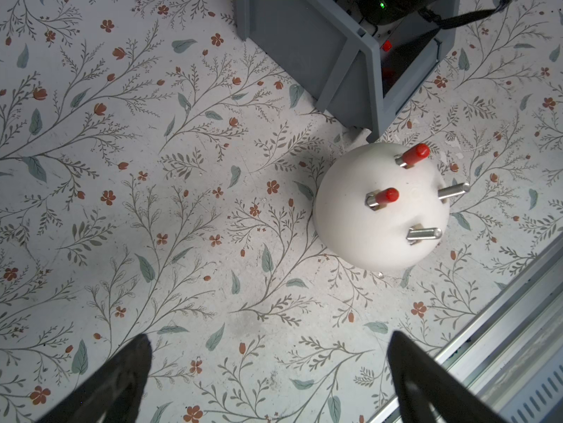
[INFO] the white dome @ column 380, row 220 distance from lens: 0.195m
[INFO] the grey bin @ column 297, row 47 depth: 0.266m
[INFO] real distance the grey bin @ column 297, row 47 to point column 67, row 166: 0.301m
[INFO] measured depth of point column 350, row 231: 0.209m
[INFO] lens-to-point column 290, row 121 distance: 0.313m
